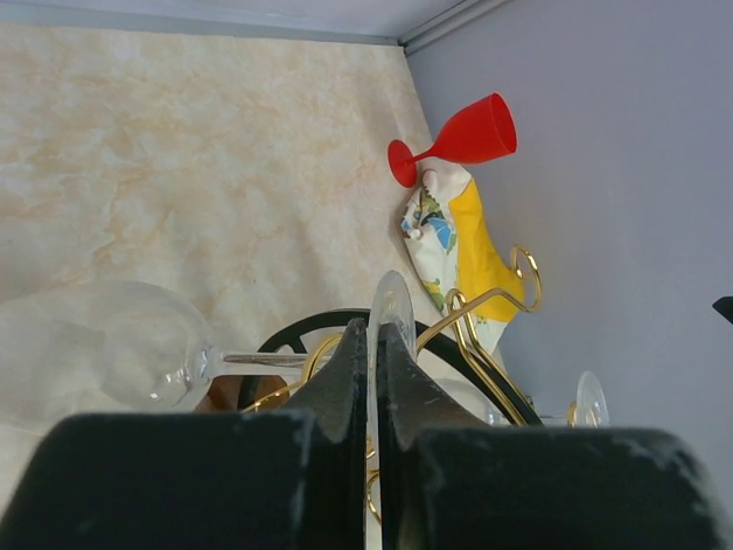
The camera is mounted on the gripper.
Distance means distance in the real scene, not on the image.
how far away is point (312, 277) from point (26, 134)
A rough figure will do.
0.28 m
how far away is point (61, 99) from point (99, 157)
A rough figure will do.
0.05 m
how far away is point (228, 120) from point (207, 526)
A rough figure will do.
0.48 m
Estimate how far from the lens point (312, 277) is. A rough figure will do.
0.51 m
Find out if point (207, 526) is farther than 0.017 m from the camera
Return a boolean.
True
